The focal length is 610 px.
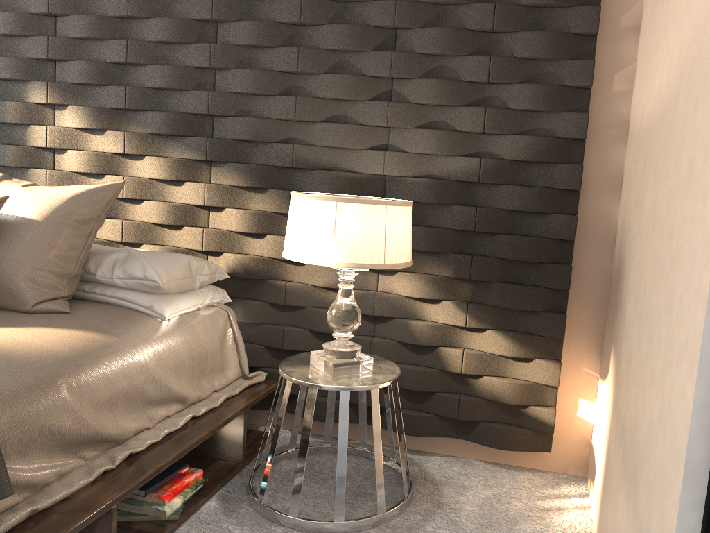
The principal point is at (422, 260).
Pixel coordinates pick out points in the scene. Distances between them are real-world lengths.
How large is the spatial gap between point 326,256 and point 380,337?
0.77 meters

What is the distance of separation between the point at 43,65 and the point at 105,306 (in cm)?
132

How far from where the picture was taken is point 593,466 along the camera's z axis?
238 centimetres

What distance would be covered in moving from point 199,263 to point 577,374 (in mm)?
1648

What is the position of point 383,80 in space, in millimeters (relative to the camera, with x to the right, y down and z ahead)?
(-158, -747, 2528)

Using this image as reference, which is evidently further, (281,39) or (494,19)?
(281,39)

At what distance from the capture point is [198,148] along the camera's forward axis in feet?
8.77

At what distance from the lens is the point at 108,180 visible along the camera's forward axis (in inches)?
109

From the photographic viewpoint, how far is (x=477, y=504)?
2.28 metres

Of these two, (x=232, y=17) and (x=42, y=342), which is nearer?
(x=42, y=342)

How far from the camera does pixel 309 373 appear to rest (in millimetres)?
2157

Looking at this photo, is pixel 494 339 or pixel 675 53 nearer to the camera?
pixel 675 53

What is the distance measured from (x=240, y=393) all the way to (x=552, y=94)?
5.69 feet

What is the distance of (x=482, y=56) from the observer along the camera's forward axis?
2409mm

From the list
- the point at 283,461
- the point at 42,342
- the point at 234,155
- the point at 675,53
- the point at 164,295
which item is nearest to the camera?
the point at 675,53

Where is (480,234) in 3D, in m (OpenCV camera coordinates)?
(0.24, -0.11, 2.52)

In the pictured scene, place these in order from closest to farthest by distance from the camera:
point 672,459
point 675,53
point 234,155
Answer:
point 672,459 < point 675,53 < point 234,155

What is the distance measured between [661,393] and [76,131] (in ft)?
8.92

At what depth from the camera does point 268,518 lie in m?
2.06

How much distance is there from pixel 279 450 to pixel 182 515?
0.62m

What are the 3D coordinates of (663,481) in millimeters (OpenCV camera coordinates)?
(477, 437, 1203)

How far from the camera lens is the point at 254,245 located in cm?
270

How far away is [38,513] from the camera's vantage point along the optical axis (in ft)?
5.03
